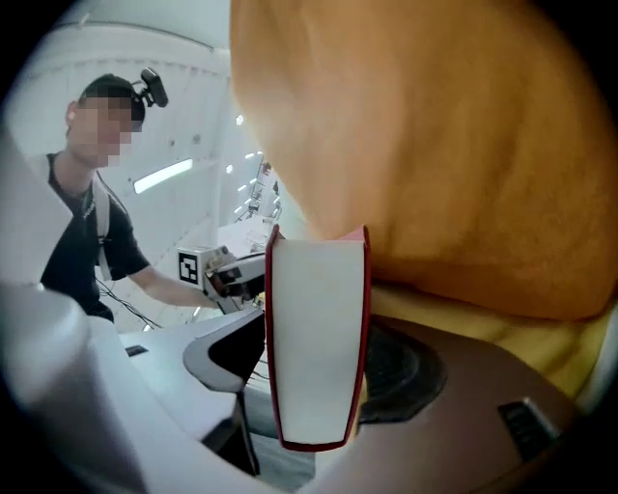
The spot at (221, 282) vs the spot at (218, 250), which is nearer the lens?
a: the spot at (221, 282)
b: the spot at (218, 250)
a: the spot at (221, 282)
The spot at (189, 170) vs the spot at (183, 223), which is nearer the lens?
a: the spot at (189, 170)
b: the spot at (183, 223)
a: the spot at (189, 170)
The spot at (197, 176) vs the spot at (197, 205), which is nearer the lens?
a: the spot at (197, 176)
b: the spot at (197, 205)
a: the spot at (197, 176)
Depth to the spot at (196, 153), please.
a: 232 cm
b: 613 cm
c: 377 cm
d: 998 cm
a: 232 cm
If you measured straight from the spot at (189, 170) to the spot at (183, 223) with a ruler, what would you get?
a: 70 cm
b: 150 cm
b: 150 cm
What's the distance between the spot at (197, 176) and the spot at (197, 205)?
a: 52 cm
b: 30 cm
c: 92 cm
c: 92 cm
